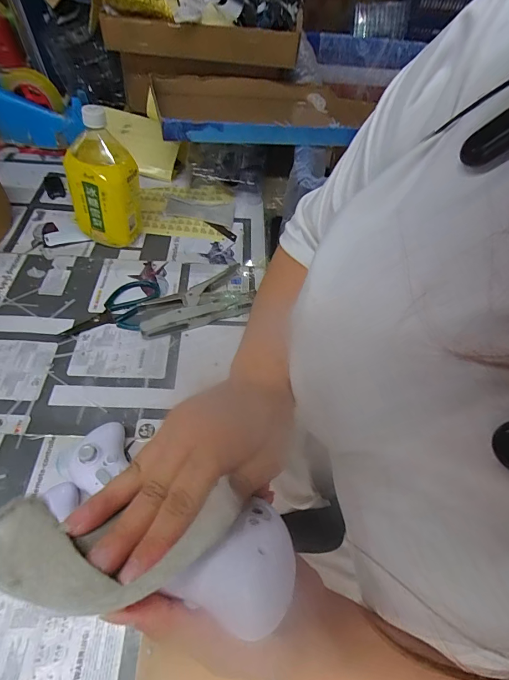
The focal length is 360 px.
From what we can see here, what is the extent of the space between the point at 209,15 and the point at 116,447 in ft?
2.510

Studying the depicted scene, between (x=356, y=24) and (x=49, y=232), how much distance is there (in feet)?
4.139

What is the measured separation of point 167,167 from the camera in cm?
73.5

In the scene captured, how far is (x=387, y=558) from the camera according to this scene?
15.4 cm

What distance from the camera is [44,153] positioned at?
768mm

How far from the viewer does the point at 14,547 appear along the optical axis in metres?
0.145

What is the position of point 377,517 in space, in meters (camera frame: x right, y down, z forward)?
(0.056, 0.081, 0.165)

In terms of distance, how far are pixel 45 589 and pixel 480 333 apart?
199 mm

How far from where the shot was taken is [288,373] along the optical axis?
0.234 m

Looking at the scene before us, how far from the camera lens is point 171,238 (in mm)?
641

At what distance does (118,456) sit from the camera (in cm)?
37.6

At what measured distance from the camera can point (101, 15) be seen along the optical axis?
62.5 centimetres

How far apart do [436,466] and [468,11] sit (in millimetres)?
211

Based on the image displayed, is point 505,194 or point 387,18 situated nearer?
point 505,194

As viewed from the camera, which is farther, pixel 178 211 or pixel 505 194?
pixel 178 211

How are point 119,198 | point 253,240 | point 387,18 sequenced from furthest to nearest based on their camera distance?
point 387,18
point 253,240
point 119,198

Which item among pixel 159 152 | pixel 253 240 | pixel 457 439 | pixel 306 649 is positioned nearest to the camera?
pixel 457 439

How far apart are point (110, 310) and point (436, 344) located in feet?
1.567

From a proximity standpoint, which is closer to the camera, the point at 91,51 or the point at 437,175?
the point at 437,175

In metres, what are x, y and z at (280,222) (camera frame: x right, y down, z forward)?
(0.052, -0.236, 0.721)

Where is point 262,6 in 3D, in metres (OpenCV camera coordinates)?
(0.014, -0.644, 0.696)

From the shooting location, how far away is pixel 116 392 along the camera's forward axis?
45.5 centimetres

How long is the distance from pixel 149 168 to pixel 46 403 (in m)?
0.525
